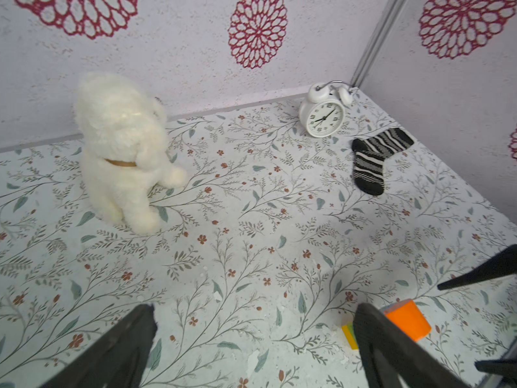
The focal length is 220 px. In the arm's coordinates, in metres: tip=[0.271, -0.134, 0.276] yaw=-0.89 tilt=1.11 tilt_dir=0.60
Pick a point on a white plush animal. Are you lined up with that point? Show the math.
White plush animal: pixel (122, 151)
Going straight down, the gripper lands at: (230, 349)
Gap right in the image ≈ -0.159 m
Gap up in the image ≈ 0.188 m
Image right, in the arm's axes = (cos(yaw), sin(yaw)) = (cos(-0.89), sin(-0.89)) = (0.629, -0.777)
Image up, in the arm's axes = (-sin(yaw), cos(yaw)) = (0.777, 0.629)
Move = gap right * image right + gap up * image up = -0.159 * (0.629, -0.777) + 0.188 * (0.777, 0.629) = (0.046, 0.242) m
Target = tip + move = (0.271, -0.134) + (0.046, 0.242) = (0.317, 0.108) m
Distance to move = sqrt(0.046^2 + 0.242^2) = 0.246 m
Lined up (within 0.02 m)? 0.246 >= 0.02, so no
